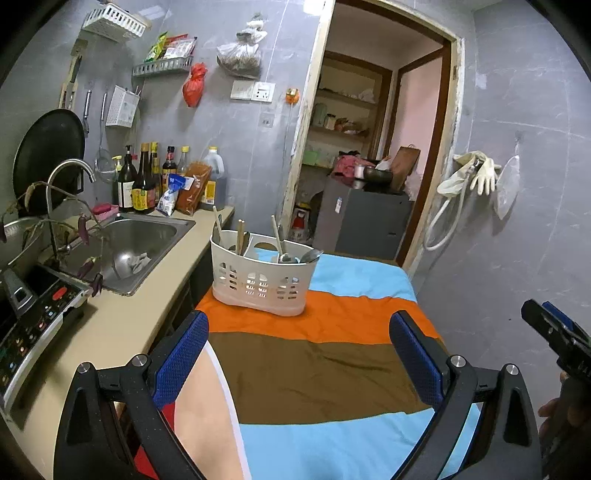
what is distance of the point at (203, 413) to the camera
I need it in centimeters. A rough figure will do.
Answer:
21 centimeters from the camera.
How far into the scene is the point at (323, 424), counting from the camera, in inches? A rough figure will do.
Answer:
Roughly 9 inches from the viewpoint.
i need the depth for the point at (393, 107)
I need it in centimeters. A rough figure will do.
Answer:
Estimated at 168 centimeters.
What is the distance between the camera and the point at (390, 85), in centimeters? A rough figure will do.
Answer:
165 centimeters or so.
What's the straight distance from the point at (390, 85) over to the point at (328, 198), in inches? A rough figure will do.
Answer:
Approximately 55 inches.
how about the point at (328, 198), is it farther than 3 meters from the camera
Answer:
No.
